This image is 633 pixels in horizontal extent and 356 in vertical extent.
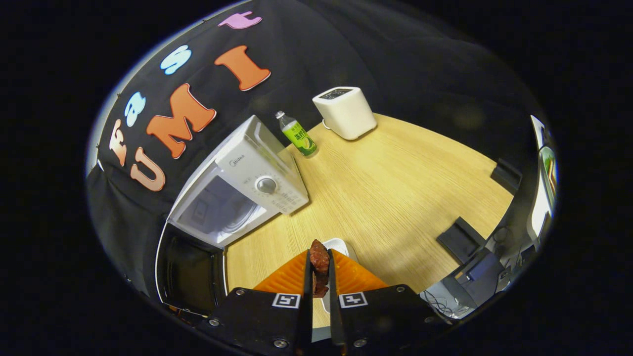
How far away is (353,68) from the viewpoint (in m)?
0.594

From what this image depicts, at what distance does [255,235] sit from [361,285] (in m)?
0.441

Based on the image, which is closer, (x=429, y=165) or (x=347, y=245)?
(x=347, y=245)

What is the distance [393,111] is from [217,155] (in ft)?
2.989

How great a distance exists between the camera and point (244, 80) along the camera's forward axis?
50.6 centimetres

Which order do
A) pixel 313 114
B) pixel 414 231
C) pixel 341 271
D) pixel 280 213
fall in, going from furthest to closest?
1. pixel 313 114
2. pixel 280 213
3. pixel 414 231
4. pixel 341 271

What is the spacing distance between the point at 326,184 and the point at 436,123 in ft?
2.315

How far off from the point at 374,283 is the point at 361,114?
18.05 inches

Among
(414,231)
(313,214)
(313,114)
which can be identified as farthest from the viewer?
(313,114)

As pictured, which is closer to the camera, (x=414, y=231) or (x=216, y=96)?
(x=414, y=231)

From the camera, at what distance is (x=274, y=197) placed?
0.359 m

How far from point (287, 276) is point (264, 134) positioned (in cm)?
38.9

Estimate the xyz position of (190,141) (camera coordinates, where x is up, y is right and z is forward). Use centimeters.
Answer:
(23.2, -64.5, 58.2)

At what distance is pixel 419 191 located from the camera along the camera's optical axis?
0.266 m

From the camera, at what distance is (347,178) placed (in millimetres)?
402

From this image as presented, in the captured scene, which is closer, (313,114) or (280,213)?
(280,213)

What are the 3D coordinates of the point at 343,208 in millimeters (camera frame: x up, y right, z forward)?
(-69, 60, 346)

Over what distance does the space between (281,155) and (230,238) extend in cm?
36.2

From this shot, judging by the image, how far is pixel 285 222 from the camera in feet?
1.370

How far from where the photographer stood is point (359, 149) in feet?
1.477

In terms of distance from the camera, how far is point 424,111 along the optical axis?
0.598 meters

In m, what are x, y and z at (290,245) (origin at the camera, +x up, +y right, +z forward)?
(-0.177, -0.065, 0.352)

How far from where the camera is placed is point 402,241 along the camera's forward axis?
0.227 m
